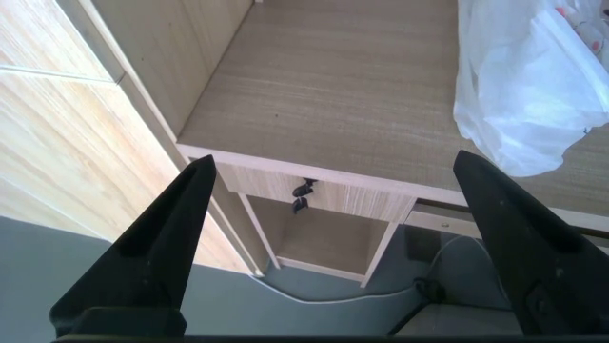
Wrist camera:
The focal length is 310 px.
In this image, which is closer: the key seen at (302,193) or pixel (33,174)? key seen at (302,193)
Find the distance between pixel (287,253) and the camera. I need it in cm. 91.2
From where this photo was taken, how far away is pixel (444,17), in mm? 517
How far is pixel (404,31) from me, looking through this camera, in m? 0.498
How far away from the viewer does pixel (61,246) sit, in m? 1.146
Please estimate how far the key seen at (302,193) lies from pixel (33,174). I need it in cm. 51.1
